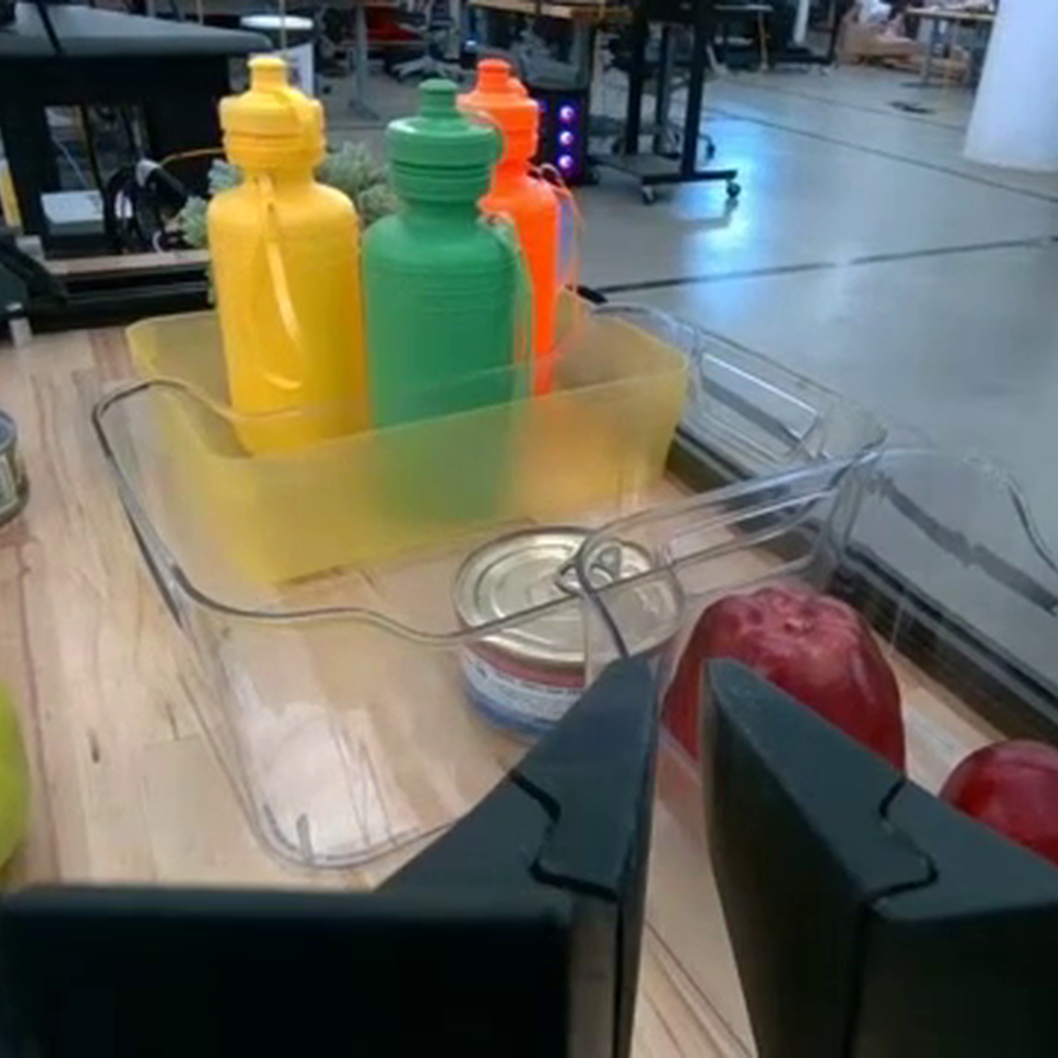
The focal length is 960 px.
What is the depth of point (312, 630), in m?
0.40
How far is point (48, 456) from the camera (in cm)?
51.5
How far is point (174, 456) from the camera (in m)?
0.48
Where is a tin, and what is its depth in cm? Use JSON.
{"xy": [521, 665], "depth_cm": 32.8}
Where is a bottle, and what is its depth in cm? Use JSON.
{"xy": [521, 189], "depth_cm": 50.2}
